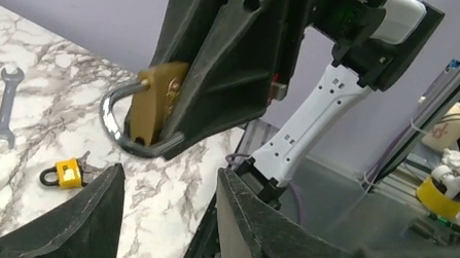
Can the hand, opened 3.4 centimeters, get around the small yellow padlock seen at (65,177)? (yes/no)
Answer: no
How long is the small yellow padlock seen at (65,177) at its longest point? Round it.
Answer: 7 centimeters
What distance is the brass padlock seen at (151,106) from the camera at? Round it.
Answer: 17 centimeters
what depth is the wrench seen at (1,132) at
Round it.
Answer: 71 centimeters
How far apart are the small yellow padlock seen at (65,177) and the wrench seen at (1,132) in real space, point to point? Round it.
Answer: 16 centimeters
